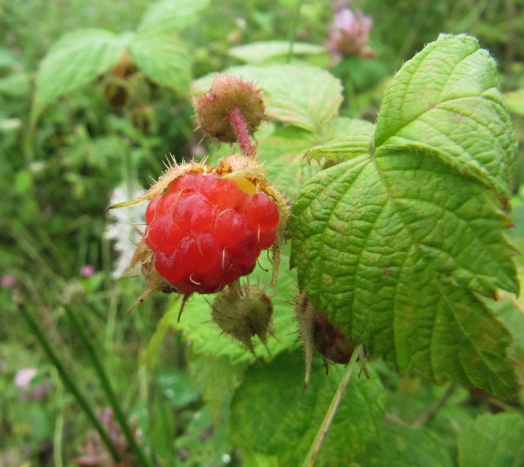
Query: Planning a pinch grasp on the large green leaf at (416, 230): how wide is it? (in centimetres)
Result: 2.5 cm
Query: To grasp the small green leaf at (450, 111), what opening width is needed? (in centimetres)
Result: 1.7 cm
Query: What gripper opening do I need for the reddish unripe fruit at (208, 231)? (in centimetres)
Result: 1.5 cm
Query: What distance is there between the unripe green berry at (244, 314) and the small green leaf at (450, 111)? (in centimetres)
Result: 3.5 cm
